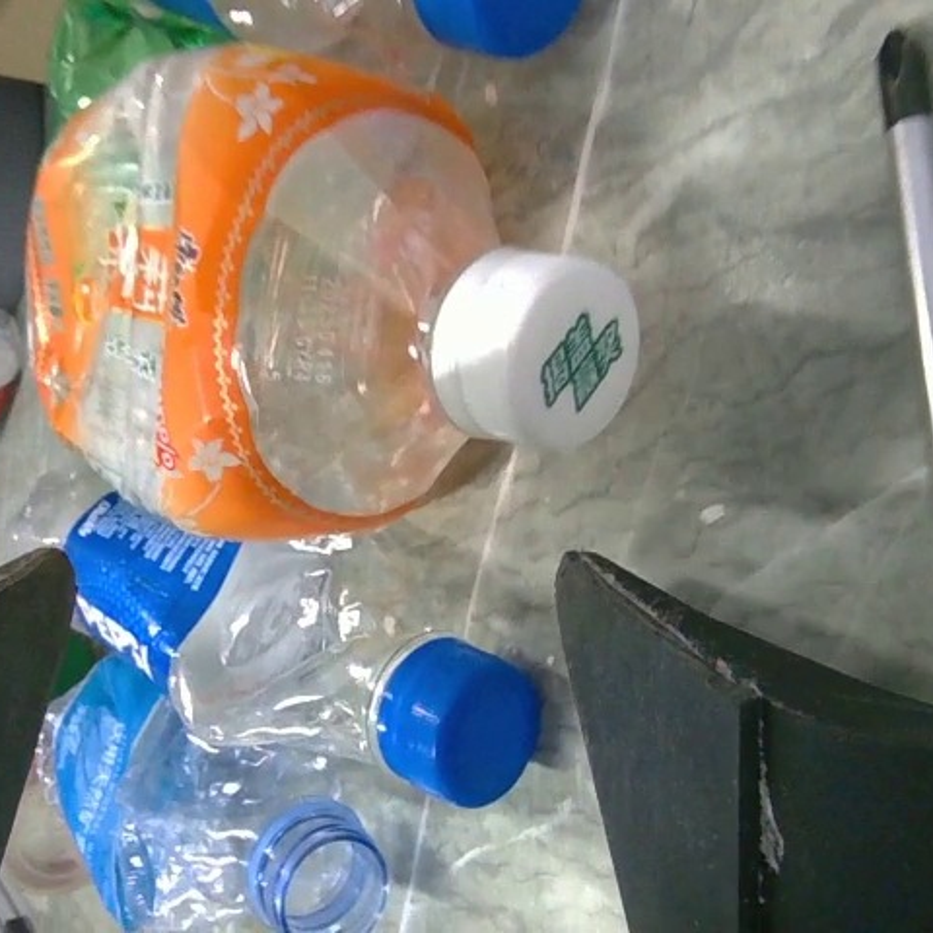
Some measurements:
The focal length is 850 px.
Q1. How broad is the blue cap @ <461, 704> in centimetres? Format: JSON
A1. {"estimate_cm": 3.2}

